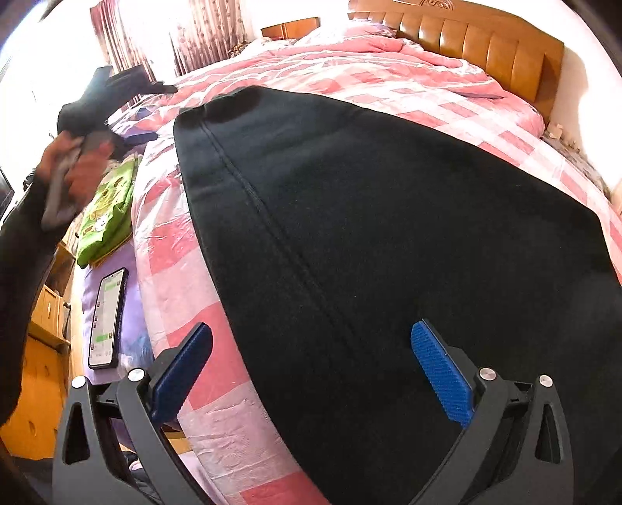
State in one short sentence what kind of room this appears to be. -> It appears to be a bedroom.
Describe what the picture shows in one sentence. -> A black garment is spread out on a bed with pink and white checked bedding, with dark gripper jaws with blue pads in the foreground and a hand holding another dark device at the left.
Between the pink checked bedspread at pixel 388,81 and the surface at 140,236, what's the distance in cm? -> I'd say 52.9 centimeters.
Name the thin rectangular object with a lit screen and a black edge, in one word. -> Phone
